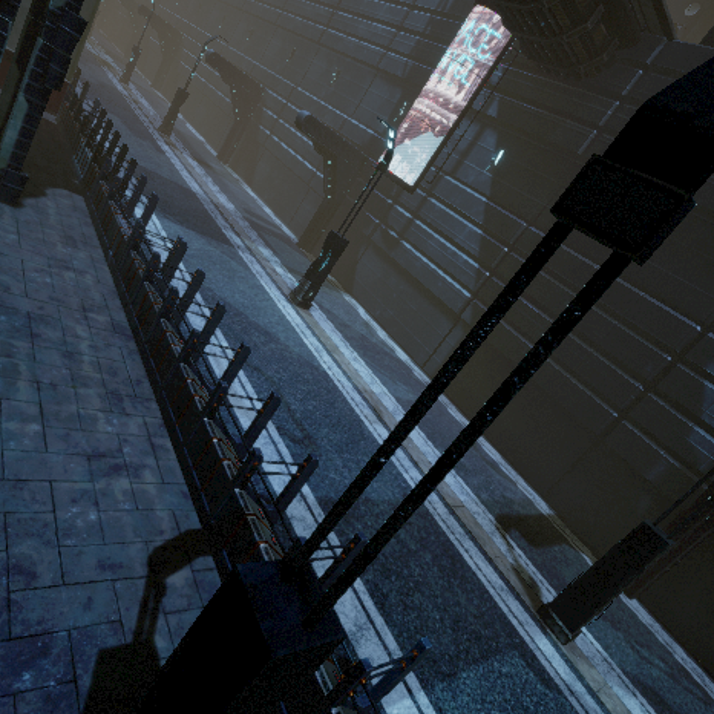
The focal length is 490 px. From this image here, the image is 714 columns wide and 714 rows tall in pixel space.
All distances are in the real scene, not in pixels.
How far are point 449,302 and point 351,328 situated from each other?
355cm

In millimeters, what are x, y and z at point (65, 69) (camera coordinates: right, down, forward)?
(-5204, -5108, 8881)

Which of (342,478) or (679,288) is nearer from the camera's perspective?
(342,478)

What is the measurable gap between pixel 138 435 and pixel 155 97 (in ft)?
130

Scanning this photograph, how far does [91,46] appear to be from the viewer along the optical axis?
134 feet

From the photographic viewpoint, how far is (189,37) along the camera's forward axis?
4032cm

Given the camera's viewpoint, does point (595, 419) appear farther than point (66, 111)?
No

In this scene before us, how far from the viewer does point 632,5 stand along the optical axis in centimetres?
1362

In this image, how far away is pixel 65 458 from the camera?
5.48 m

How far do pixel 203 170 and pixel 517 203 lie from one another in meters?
15.8

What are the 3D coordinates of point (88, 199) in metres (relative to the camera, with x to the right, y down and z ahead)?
(-6.52, -3.79, 11.99)

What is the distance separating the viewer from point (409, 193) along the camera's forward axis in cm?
1952

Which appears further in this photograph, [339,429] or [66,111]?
[66,111]

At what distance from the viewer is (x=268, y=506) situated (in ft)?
20.3

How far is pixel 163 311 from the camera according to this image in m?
7.82

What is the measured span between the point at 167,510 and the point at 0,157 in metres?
7.82

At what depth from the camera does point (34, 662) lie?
12.2ft

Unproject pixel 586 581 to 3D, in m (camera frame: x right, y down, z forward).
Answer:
(3.82, 3.76, 8.08)

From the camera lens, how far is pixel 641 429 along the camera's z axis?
12.4m

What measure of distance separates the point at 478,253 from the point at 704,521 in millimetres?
9948

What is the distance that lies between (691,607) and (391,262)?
14.3m

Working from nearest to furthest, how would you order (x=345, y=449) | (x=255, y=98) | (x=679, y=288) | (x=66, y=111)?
(x=345, y=449) < (x=679, y=288) < (x=66, y=111) < (x=255, y=98)

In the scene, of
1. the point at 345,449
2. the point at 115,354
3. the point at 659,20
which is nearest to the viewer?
the point at 115,354
